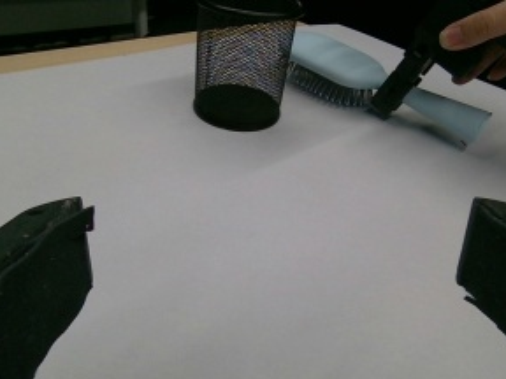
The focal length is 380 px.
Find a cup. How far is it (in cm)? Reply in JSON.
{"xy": [245, 27], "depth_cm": 27.8}
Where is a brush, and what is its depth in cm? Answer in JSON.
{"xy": [336, 72], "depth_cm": 37.5}
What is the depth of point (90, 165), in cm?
27.5
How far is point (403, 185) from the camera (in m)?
0.310
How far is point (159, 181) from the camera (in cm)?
27.2
